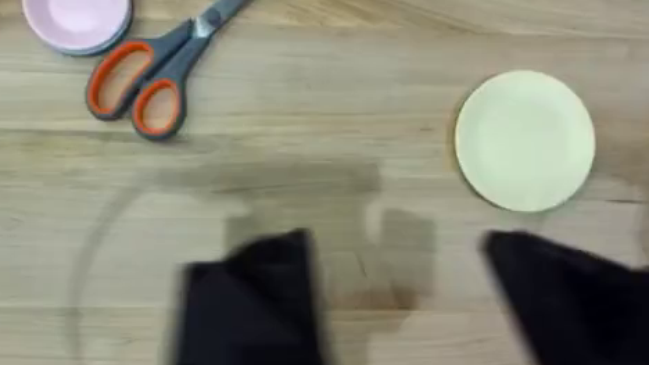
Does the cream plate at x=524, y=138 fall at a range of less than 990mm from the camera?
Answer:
Yes.
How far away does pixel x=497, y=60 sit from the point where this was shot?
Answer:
17.2in from the camera.
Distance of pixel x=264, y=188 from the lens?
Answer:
Looks like 15.8in.
